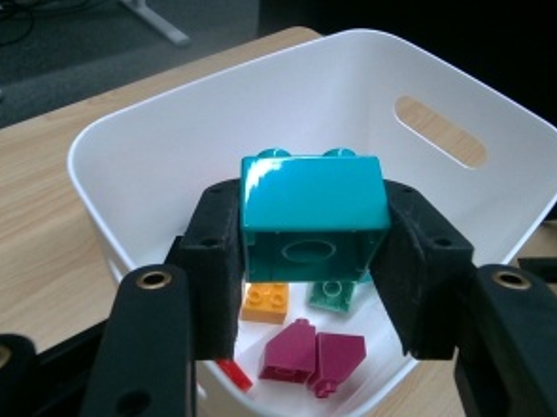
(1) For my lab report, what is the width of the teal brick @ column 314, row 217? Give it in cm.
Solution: 3
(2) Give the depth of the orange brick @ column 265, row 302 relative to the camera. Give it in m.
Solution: 0.29
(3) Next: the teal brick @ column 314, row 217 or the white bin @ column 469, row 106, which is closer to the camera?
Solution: teal brick
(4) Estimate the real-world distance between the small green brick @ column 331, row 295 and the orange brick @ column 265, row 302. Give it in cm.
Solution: 5
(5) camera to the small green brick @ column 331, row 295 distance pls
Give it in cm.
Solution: 30
